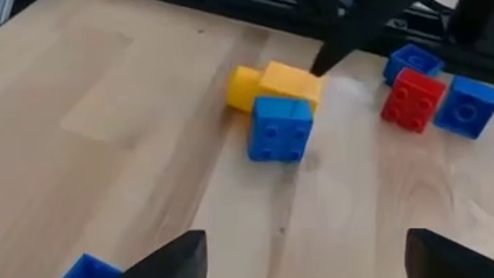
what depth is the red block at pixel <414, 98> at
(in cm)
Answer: About 29.5 cm.
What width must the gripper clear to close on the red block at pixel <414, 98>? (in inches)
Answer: Close to 1.3 in.
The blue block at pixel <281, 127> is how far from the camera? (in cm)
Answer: The camera is 24.7 cm from the blue block at pixel <281, 127>.
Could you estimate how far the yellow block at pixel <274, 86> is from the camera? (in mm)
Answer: Depth: 265 mm.
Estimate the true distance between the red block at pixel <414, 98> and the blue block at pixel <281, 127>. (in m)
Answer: I'd say 0.105 m.
